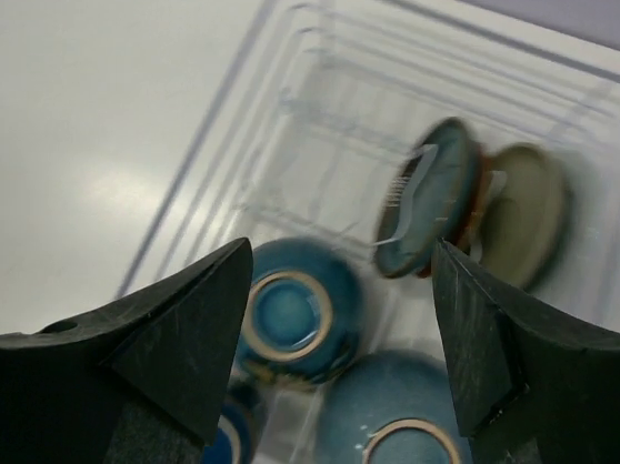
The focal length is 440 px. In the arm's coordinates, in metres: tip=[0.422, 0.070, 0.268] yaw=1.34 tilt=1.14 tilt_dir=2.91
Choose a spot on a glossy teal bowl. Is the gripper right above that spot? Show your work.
Glossy teal bowl: at (303, 320)
Going straight down, the gripper lands at: (350, 284)
Gap right in the image ≈ -0.032 m
Gap up in the image ≈ -0.027 m
Image right, in the arm's axes = (cos(yaw), sin(yaw)) = (cos(1.34), sin(1.34)) = (0.229, 0.973)
Image up, in the arm's axes = (-sin(yaw), cos(yaw)) = (-0.973, 0.229)
Move = gap right × image right + gap up × image up = -0.032 × (0.229, 0.973) + (-0.027) × (-0.973, 0.229) = (0.019, -0.037) m
New position = tip + move = (0.422, 0.070) + (0.019, -0.037) = (0.441, 0.033) m
Distance to move = √(0.019² + (-0.037)²) = 0.042 m
Lined up (within 0.02 m)? 0.042 ≥ 0.02, so no
